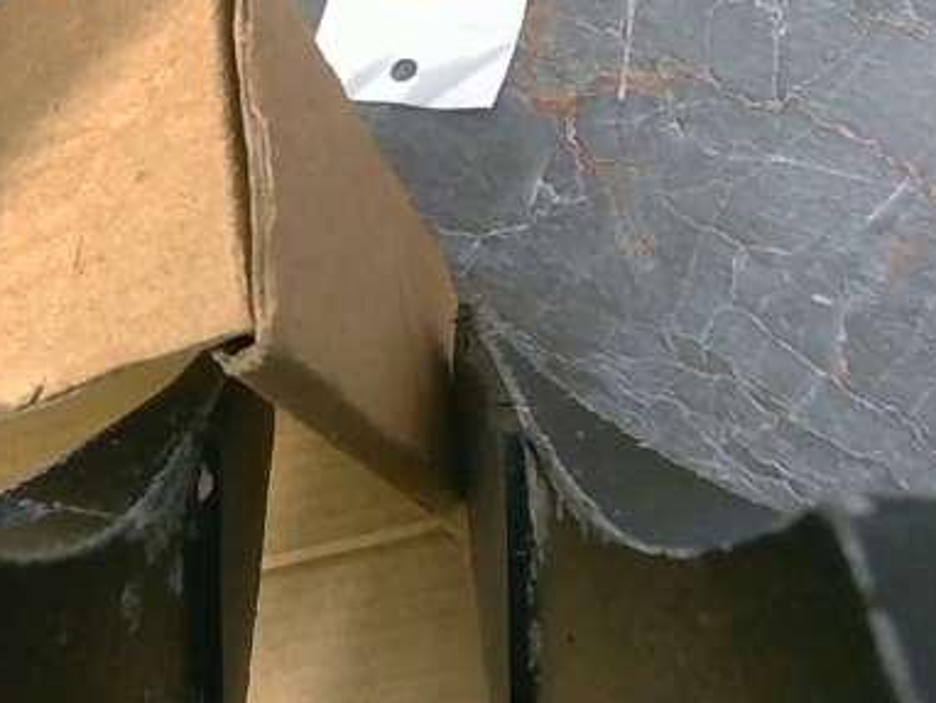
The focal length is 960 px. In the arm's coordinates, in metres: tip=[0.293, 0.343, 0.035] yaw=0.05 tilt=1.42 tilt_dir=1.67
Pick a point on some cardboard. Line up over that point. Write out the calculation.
Cardboard: at (143, 172)
Going straight down, the gripper lands at: (361, 334)
Offset right in the picture ~ -0.002 m
Offset up in the picture ~ -0.009 m (as if seen from straight overhead; perspective puts the point's pixel above the landing spot)
Picture right, in the arm's axes = (cos(yaw), sin(yaw)) = (cos(0.05), sin(0.05)) = (0.999, 0.050)
Picture up, in the arm's axes = (-sin(yaw), cos(yaw)) = (-0.050, 0.999)
Move = offset right * picture right + offset up * picture up = -0.002 * (0.999, 0.050) + (-0.009) * (-0.050, 0.999) = (-0.002, -0.009) m
New position = tip + move = (0.293, 0.343) + (-0.002, -0.009) = (0.291, 0.334) m
Distance to move = sqrt((-0.002)**2 + (-0.009)**2) = 0.009 m
Already lined up (within 0.02 m)? 0.009 < 0.02, so yes
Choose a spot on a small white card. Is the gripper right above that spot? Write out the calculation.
Small white card: at (437, 45)
Going straight down, the gripper lands at: (361, 334)
Offset right in the picture ~ 0.011 m
Offset up in the picture ~ 0.073 m
Picture right, in the arm's axes = (cos(yaw), sin(yaw)) = (cos(0.05), sin(0.05)) = (0.999, 0.050)
Picture up, in the arm's axes = (-sin(yaw), cos(yaw)) = (-0.050, 0.999)
Move = offset right * picture right + offset up * picture up = 0.011 * (0.999, 0.050) + 0.073 * (-0.050, 0.999) = (0.007, 0.073) m
New position = tip + move = (0.293, 0.343) + (0.007, 0.073) = (0.300, 0.416) m
Distance to move = sqrt(0.007**2 + 0.073**2) = 0.073 m
Lined up (within 0.02 m)? 0.073 >= 0.02, so no
